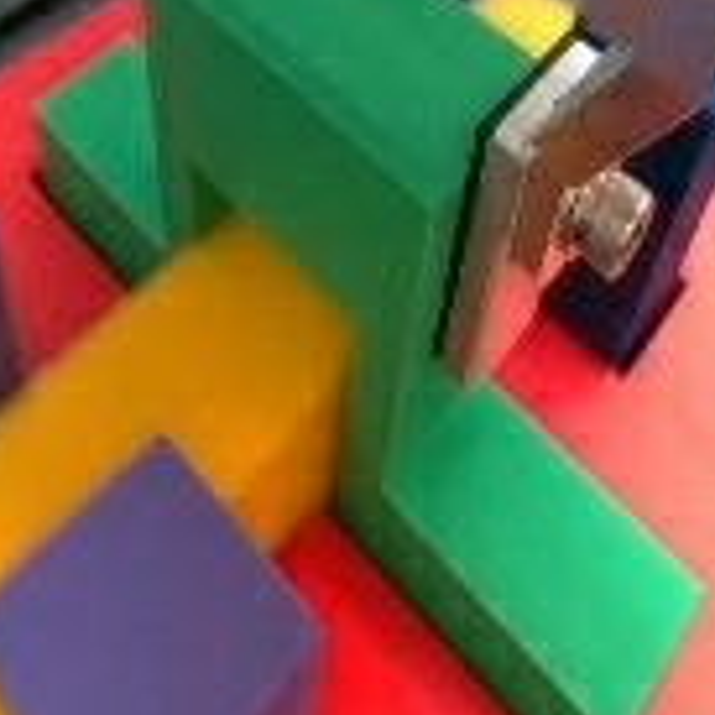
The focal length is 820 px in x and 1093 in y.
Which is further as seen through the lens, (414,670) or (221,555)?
(414,670)

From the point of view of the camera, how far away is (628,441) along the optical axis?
18.2cm

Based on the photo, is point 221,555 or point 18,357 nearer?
point 221,555

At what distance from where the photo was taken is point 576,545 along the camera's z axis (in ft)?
0.498

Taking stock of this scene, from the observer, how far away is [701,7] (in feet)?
0.290

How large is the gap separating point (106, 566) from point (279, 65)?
60mm

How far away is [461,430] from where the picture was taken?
0.528 ft

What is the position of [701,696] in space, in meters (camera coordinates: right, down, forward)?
(0.063, 0.047, 0.155)

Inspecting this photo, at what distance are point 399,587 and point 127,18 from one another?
6.08 inches

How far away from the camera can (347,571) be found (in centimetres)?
15.9

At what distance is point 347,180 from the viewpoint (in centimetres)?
11.8

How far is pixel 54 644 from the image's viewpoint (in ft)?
0.293

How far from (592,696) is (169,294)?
0.295 feet

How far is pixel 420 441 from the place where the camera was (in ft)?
0.508

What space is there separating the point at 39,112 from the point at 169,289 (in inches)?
2.63

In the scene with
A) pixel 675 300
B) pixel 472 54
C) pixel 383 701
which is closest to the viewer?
pixel 472 54

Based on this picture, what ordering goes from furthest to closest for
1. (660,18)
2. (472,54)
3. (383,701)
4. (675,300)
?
(675,300)
(383,701)
(472,54)
(660,18)

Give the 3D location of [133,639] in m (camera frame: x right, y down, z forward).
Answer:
(-0.026, 0.024, 0.091)

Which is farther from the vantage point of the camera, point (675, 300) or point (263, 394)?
point (675, 300)

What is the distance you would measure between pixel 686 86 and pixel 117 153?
13.2 cm

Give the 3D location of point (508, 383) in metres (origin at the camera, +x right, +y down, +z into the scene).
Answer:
(0.033, 0.004, 0.186)

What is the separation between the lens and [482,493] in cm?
15.4

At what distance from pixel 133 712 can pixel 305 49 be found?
0.245 ft
